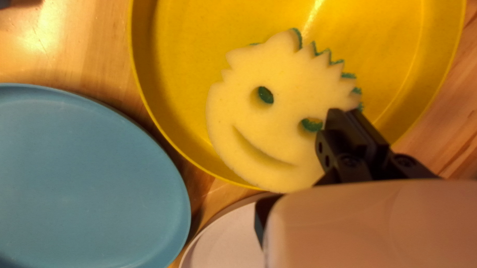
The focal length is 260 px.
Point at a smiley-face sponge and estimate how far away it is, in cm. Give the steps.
Pixel: (275, 95)
Edges: (239, 175), (314, 44)
Apparent size = sqrt((314 - 239)^2 + (175 - 44)^2) = 151 px
Actual size ≈ 8.9 cm
Depth = focal length * actual size / apparent size = 260 * 8.9 / 151 = 15.3 cm
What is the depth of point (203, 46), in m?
0.211
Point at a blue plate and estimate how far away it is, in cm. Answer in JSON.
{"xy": [95, 207], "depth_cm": 27.4}
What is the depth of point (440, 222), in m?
0.066
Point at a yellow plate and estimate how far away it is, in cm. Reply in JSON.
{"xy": [393, 36], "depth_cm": 21.9}
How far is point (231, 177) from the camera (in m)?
0.249
